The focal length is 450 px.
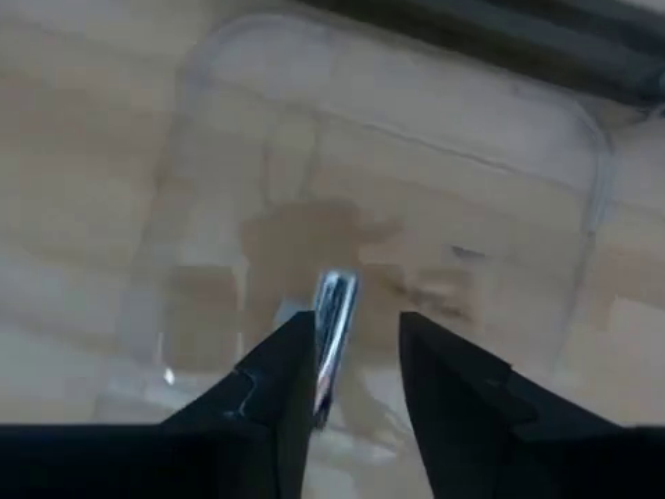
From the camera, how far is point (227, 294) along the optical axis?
0.503ft

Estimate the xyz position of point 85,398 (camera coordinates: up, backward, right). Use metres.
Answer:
(-0.052, -0.152, -0.086)

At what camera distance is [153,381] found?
0.153 m

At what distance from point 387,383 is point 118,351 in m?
0.094

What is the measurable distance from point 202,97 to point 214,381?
0.320ft

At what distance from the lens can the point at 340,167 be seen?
0.505ft

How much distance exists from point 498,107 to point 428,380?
11.0 cm

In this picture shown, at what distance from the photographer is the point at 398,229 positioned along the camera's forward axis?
0.156 metres

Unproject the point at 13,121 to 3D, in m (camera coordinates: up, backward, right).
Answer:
(0.044, -0.148, -0.109)

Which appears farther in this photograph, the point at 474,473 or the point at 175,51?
the point at 175,51

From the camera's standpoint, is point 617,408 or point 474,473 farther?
point 617,408

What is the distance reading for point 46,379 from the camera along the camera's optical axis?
5.94 inches

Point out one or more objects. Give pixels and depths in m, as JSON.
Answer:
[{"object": "silver battery", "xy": [333, 333], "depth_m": 0.146}]

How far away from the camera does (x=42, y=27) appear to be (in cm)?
14.7

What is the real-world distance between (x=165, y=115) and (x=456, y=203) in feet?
0.340

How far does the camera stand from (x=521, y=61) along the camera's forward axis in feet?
0.504

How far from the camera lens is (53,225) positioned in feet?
0.491
